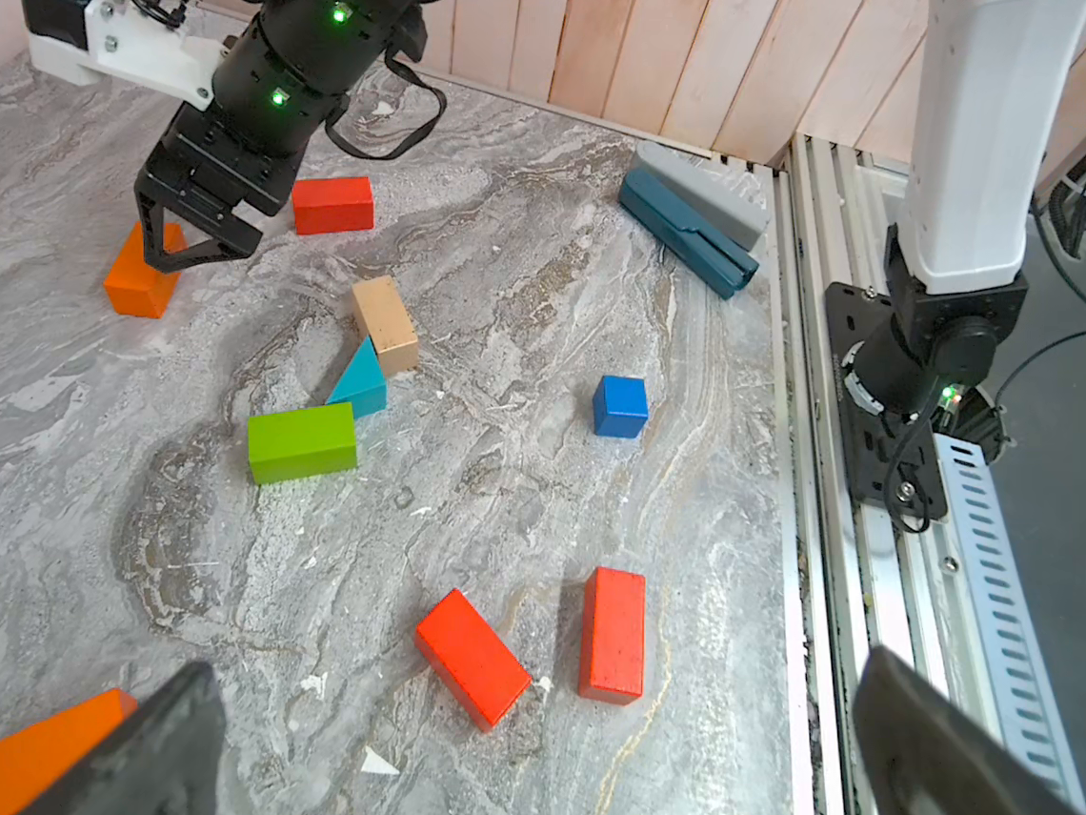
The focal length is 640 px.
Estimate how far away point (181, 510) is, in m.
0.371
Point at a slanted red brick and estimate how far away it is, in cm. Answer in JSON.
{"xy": [471, 658], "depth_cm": 32.7}
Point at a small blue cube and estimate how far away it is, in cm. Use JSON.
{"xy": [618, 405], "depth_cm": 43.1}
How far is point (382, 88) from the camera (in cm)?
63.3
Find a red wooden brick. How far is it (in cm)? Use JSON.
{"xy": [332, 205], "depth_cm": 49.2}
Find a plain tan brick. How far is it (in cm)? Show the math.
Pixel: (385, 324)
Edge pixels: (366, 279), (406, 370)
Size in pixels = √((406 - 366)² + (370 - 279)²) = 99 px
Actual size ≈ 6.7 cm
Distance = focal length · actual size / size in pixels = 640 · 6.7 / 99 = 43.3 cm
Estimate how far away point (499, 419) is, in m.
0.442
